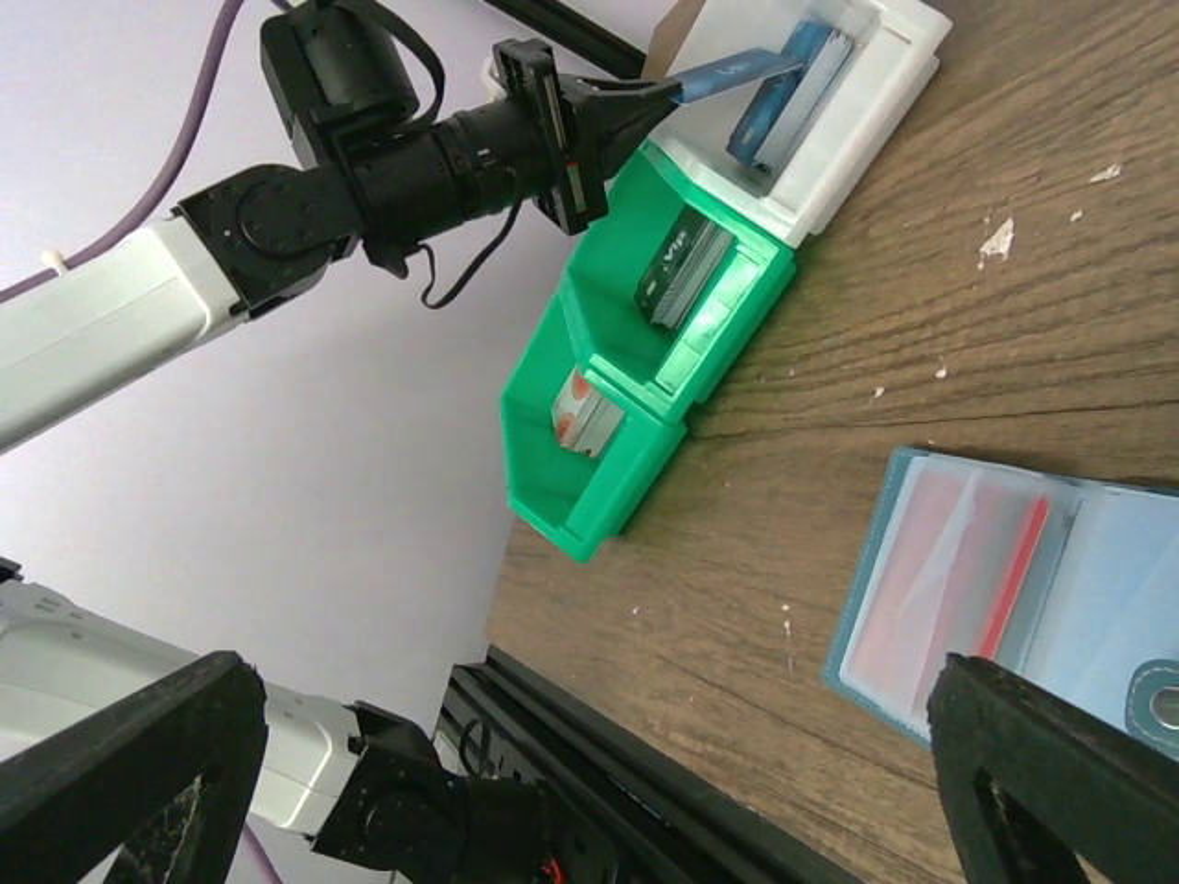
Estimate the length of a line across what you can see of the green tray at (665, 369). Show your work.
True span ~ 12.9 cm
Opposite edges: (593, 384), (723, 203)
Span in pixels = sqrt((723 - 593)**2 + (384 - 203)**2) = 223 px
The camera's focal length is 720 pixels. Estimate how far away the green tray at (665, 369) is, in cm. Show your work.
Distance from the camera = focal length * true span / span in pixels = 720 * 12.9 / 223 = 41.7 cm
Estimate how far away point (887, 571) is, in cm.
28.0
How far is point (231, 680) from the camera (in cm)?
8.7
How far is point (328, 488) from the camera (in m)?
0.715
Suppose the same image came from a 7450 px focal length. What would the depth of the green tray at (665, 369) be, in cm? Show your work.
Distance from the camera = focal length * true span / span in pixels = 7450 * 12.9 / 223 = 431.0 cm
